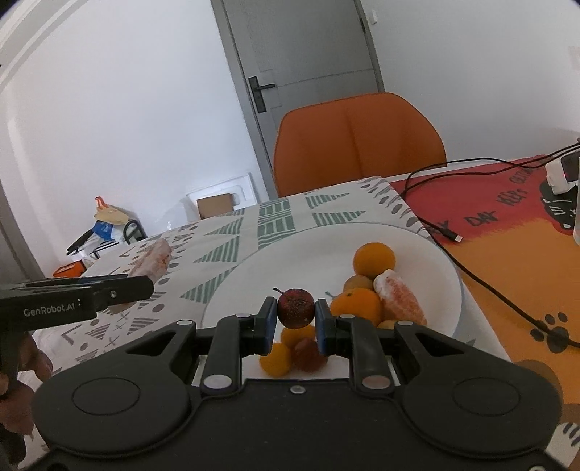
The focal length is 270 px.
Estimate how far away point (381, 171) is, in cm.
72.8
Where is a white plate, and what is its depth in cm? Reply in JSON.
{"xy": [313, 260], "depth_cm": 27.9}
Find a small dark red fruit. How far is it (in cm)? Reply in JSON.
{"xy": [294, 311], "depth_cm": 12.4}
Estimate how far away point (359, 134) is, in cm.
72.1
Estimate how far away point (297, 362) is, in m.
0.172
